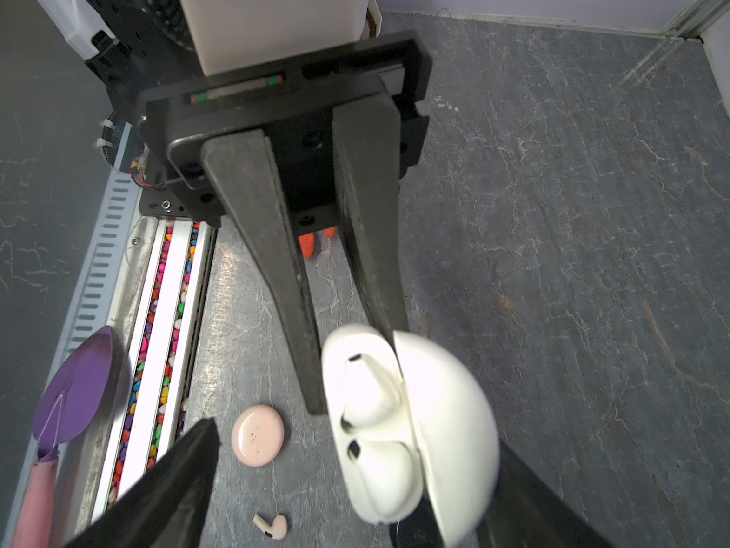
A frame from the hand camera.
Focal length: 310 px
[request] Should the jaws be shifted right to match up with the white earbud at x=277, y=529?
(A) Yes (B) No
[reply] B
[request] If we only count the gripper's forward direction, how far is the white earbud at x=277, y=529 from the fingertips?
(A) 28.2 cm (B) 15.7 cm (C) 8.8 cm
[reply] C
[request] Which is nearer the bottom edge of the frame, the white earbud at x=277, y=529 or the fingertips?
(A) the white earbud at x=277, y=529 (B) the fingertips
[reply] A
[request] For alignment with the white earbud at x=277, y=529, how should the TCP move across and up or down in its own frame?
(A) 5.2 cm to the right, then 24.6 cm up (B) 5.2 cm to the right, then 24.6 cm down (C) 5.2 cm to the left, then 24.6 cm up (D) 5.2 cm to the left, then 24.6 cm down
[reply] D
